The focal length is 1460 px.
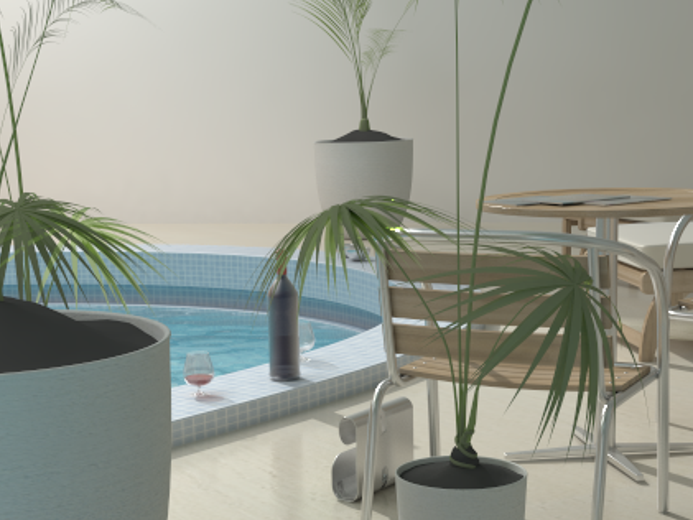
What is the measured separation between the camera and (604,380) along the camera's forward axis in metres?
3.40

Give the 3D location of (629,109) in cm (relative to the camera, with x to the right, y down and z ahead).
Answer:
(192, -102, 1030)

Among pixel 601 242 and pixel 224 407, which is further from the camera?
pixel 224 407

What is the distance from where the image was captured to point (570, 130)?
10.4 metres

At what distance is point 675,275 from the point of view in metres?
5.43

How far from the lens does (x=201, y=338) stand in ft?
25.0

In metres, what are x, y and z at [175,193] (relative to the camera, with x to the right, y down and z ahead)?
(-1.31, -0.51, 11.16)

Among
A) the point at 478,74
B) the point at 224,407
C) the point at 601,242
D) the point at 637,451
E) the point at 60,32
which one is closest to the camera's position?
the point at 601,242

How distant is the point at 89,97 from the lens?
442 inches

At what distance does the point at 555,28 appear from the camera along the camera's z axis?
1034cm

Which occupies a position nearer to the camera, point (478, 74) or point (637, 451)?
point (637, 451)

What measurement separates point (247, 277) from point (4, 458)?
6212 mm

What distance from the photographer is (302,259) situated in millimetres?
2728

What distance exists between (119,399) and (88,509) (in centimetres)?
18

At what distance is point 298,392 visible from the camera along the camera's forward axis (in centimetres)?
474

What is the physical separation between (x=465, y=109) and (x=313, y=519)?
725 centimetres

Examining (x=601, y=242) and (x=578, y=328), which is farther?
(x=601, y=242)

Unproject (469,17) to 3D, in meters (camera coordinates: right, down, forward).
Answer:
(0.85, -1.70, 10.48)

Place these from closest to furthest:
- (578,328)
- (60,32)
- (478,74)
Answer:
(578,328) → (478,74) → (60,32)

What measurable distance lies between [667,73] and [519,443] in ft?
21.0

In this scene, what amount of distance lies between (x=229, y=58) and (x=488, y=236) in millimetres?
7964

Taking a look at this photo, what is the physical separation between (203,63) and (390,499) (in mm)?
7633

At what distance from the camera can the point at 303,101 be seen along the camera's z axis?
10.8 metres
